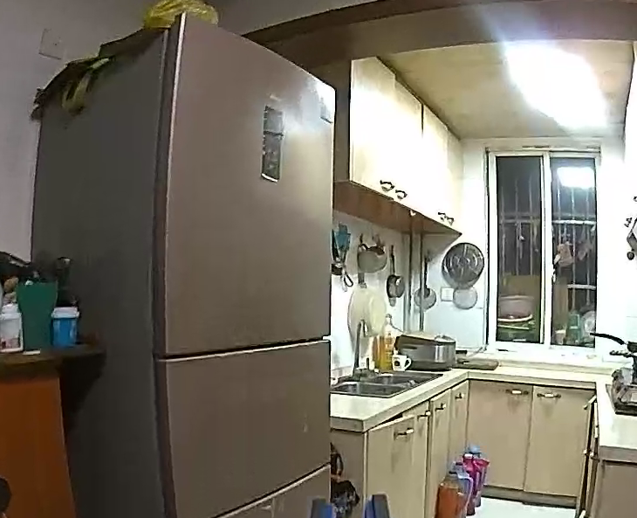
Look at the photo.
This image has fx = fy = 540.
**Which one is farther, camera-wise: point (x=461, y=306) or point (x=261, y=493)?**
Point (x=461, y=306).

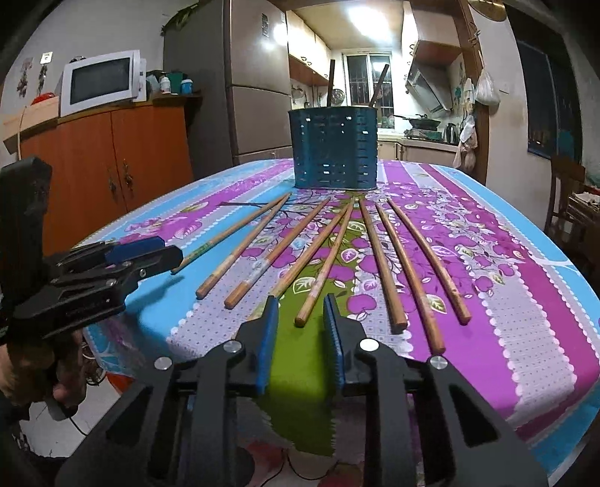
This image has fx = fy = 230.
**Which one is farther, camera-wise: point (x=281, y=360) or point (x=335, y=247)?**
Point (x=335, y=247).

